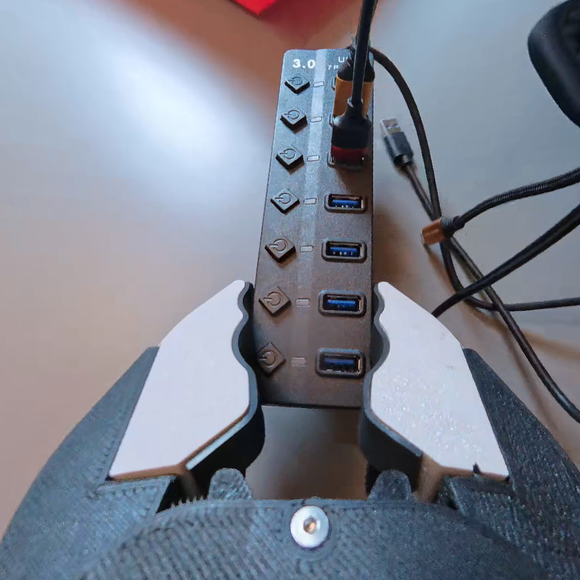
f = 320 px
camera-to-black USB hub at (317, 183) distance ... 13.9 cm.
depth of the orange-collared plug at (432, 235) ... 18.4 cm.
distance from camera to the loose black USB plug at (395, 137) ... 21.9 cm.
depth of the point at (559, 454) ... 5.9 cm.
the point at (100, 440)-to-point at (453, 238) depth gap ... 12.6 cm.
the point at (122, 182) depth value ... 20.9 cm.
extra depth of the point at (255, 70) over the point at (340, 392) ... 13.5 cm.
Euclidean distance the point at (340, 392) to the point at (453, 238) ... 13.8 cm.
